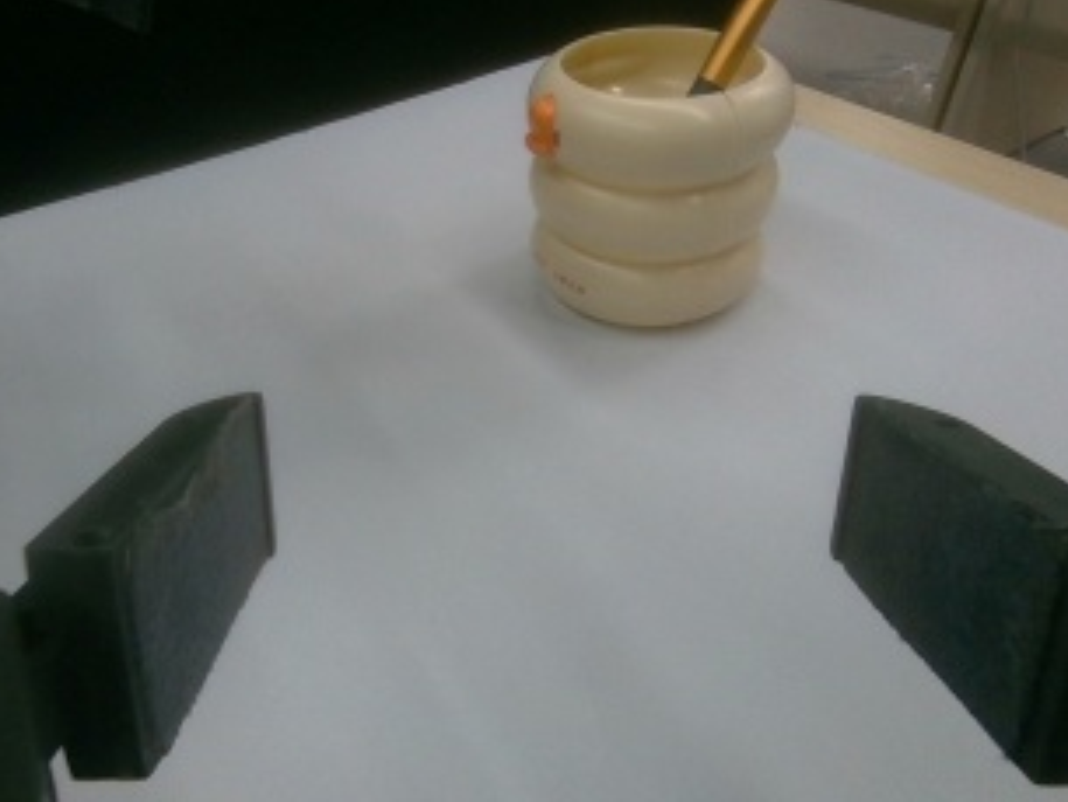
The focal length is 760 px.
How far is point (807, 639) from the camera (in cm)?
22.0
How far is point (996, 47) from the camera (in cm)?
143.6
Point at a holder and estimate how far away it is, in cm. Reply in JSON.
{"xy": [660, 173], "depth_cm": 27.6}
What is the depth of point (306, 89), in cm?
74.4
